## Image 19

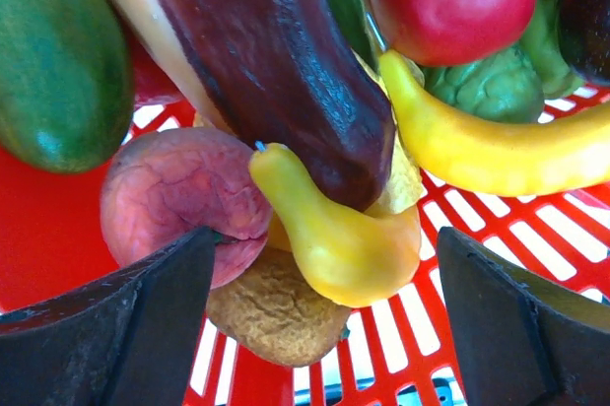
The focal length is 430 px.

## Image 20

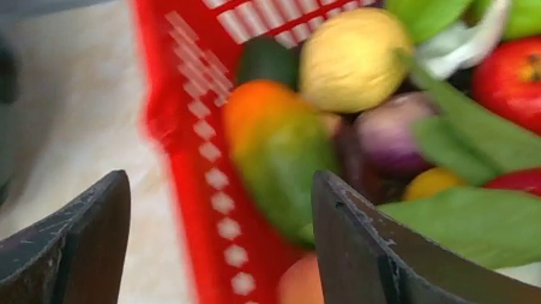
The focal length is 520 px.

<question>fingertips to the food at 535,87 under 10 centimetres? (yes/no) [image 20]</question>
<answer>No.</answer>
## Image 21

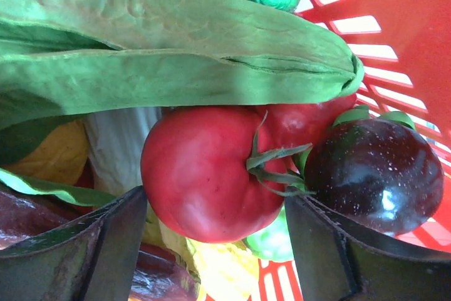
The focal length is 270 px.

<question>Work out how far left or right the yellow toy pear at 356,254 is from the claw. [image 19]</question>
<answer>Right by 1.1 centimetres.</answer>
